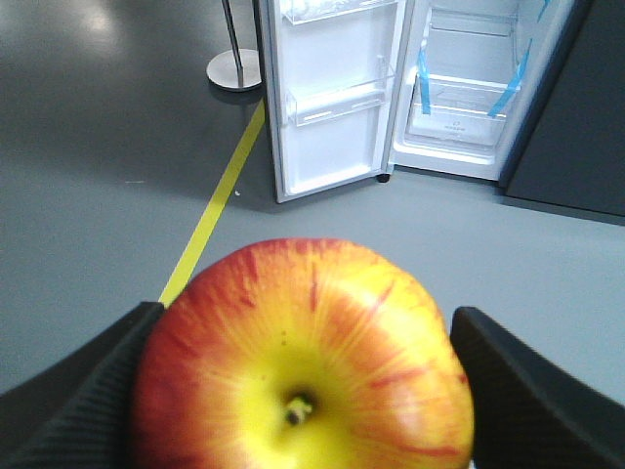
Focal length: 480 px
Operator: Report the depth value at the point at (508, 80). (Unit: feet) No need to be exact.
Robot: around 5 feet
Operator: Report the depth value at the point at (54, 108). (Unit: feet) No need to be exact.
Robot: around 6 feet
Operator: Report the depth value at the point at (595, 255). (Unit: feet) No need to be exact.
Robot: around 5 feet
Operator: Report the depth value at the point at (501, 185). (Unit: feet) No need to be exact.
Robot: around 5 feet
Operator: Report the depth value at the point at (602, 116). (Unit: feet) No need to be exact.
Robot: around 4 feet
